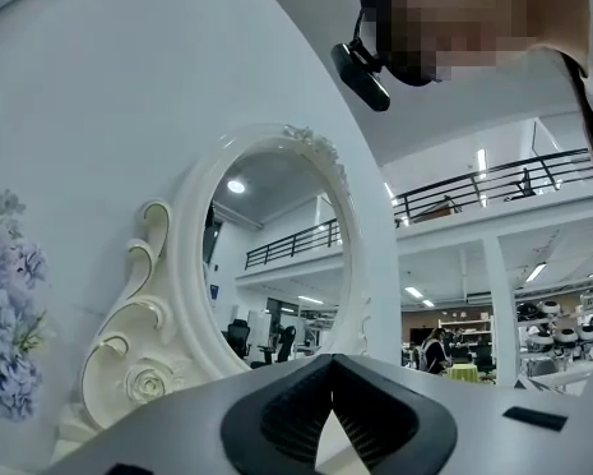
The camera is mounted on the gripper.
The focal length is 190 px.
1. camera to point column 325, row 346 distance pls
0.445 metres.
2. Tell me if point column 341, row 187 is beyond 0.5 metres from the camera. Write 1 for yes and 0 for no.
1
3. From this vantage point, how far off is point column 160, row 299?
0.224 metres.
4. depth from camera for point column 189, row 238
0.276 metres.
